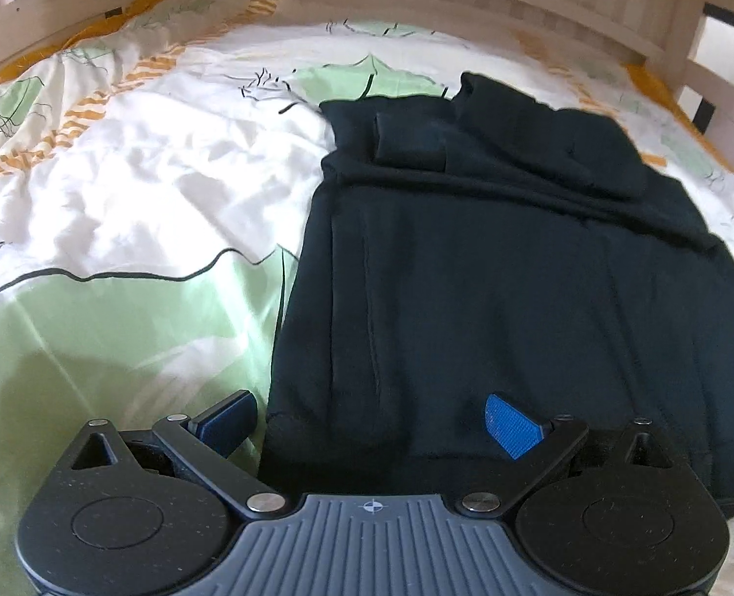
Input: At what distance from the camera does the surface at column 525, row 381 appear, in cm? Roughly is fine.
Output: about 15 centimeters
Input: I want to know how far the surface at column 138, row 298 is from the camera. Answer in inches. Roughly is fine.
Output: about 6 inches
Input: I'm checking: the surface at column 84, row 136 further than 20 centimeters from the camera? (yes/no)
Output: yes
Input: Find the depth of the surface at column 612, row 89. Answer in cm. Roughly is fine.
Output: about 67 centimeters
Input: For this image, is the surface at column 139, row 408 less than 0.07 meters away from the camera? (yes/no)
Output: no
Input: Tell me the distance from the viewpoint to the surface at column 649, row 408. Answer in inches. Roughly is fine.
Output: about 6 inches
